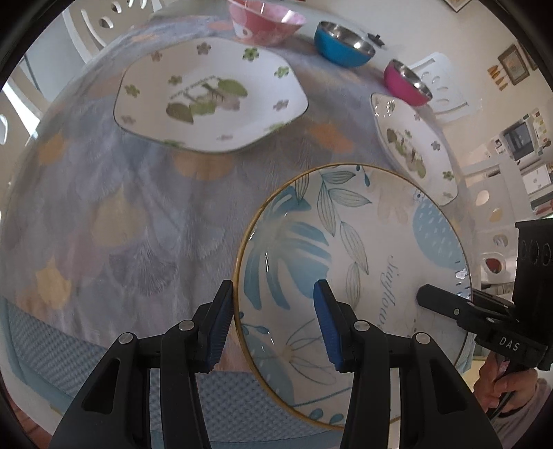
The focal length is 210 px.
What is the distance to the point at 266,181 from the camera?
0.18 m

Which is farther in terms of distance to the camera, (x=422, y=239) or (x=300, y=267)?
(x=422, y=239)

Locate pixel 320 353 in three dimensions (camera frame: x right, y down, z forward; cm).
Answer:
(2.9, 7.7, 11.5)

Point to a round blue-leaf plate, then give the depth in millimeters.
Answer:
(353, 249), 144 millimeters

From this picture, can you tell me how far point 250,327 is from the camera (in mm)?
106

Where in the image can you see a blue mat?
(68, 353)

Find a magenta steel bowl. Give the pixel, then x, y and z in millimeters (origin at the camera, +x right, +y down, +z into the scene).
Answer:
(406, 83), at (250, -279, 269)

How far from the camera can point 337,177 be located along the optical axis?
0.15m

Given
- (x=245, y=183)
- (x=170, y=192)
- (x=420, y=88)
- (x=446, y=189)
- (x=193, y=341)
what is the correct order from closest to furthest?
1. (x=193, y=341)
2. (x=170, y=192)
3. (x=245, y=183)
4. (x=446, y=189)
5. (x=420, y=88)

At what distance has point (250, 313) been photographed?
0.11m

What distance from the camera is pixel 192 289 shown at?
138 mm

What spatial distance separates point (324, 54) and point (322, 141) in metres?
0.23

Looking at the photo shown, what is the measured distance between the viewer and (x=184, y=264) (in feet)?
0.46

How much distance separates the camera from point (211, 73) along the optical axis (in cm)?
19.5

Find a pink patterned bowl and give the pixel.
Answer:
(265, 20)

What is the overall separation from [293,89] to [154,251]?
0.654ft

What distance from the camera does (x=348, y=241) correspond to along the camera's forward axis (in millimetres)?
145

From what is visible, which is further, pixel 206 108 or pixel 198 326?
pixel 206 108

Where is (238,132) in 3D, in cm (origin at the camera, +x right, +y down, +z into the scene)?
(-3.3, -9.2, 18.1)

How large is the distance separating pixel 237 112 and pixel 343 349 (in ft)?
0.70

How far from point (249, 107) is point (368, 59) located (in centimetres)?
27.4

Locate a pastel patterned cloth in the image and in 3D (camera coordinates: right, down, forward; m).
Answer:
[120, 220], at (-0.118, -0.007, 0.133)

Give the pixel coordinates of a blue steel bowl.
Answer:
(344,43)
